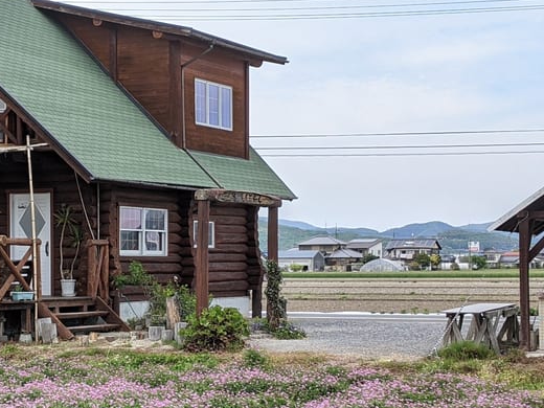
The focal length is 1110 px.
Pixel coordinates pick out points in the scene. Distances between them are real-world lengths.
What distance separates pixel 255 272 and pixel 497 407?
18.1m

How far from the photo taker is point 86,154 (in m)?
22.6

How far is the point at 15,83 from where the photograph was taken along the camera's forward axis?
2380 centimetres

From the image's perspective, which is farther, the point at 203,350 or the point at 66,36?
the point at 66,36

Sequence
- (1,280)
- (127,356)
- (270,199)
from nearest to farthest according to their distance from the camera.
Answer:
(127,356)
(1,280)
(270,199)

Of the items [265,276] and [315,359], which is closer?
[315,359]

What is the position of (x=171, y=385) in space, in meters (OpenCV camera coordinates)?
(-1.37, 2.47, 14.98)

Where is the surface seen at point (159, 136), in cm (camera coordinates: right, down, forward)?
(-282, -169, 2773)

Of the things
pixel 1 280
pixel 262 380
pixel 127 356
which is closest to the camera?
pixel 262 380

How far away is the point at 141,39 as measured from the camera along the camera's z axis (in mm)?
29263

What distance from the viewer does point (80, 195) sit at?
24.8m

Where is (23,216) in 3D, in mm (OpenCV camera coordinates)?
(-5825, 278, 25674)

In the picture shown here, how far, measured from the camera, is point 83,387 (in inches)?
568

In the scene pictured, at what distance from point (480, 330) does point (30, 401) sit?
10776mm

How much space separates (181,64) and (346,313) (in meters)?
14.7

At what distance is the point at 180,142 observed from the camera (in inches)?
1118

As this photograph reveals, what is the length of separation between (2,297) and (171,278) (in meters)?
6.21

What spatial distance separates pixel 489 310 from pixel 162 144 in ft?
30.3

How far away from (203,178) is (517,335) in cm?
847

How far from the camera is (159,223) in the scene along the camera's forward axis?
2677 cm

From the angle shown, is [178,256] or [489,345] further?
[178,256]

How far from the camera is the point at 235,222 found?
99.0 ft

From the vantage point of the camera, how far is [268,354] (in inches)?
822
